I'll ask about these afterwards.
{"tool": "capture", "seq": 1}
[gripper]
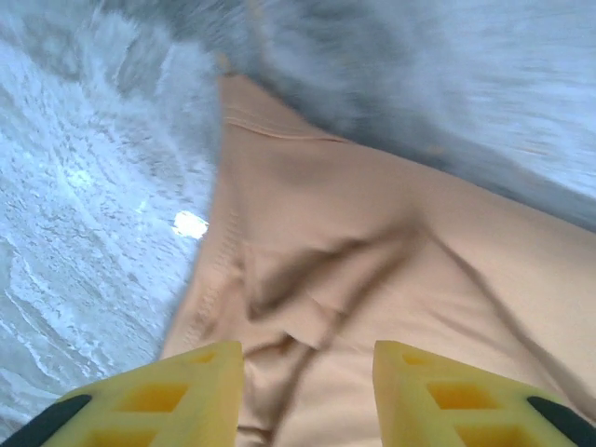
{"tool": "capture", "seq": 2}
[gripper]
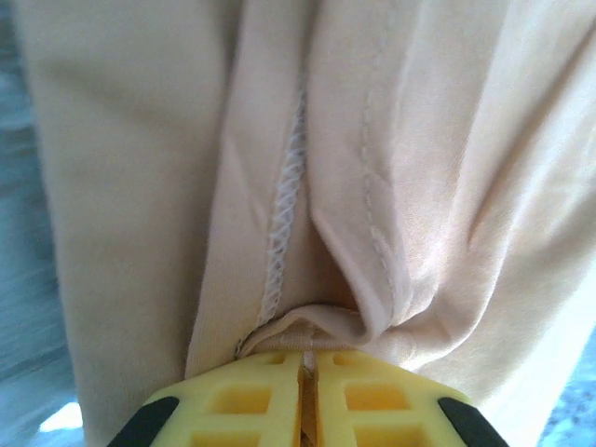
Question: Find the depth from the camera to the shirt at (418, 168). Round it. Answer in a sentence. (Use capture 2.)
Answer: I'd estimate 9 cm.

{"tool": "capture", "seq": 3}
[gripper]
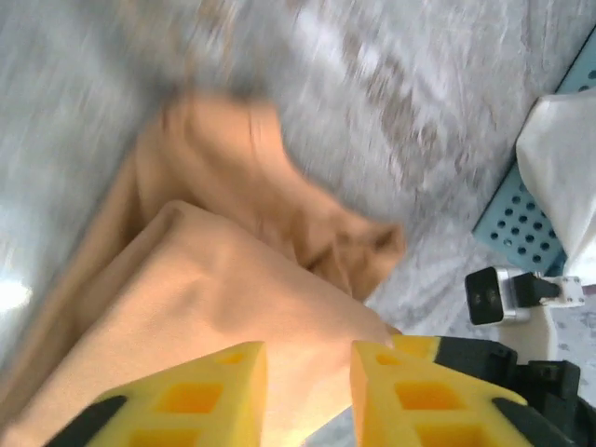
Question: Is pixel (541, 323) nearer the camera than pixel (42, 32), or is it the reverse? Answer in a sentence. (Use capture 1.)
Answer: I'd say pixel (42, 32).

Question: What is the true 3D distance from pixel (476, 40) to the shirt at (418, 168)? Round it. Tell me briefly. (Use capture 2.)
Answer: Looks like 3 cm.

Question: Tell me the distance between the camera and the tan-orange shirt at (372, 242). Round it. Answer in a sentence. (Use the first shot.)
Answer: I'd estimate 13 cm.

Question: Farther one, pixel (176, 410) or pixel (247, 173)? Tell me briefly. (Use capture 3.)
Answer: Pixel (247, 173), by depth.

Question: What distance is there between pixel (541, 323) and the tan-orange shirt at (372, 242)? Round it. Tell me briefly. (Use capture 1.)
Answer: Roughly 7 cm in a straight line.

